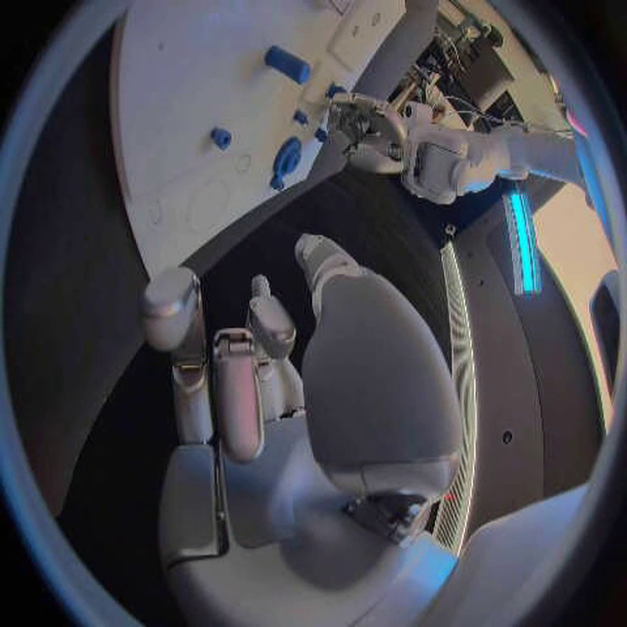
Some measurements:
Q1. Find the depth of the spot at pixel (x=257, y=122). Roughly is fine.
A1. 14 centimeters.

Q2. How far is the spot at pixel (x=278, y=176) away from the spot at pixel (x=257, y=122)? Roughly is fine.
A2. 12 centimeters.

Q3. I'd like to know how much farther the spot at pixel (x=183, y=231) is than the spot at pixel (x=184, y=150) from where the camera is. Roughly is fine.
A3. 7 centimeters.

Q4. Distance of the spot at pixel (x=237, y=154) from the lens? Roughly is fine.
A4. 16 centimeters.

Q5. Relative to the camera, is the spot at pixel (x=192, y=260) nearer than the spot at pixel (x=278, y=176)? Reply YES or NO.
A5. YES.

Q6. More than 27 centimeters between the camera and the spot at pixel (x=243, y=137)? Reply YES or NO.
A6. NO.

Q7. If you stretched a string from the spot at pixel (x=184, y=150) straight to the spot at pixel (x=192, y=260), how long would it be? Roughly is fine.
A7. 15 centimeters.

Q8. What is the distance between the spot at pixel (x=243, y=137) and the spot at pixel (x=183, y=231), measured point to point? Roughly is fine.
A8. 11 centimeters.

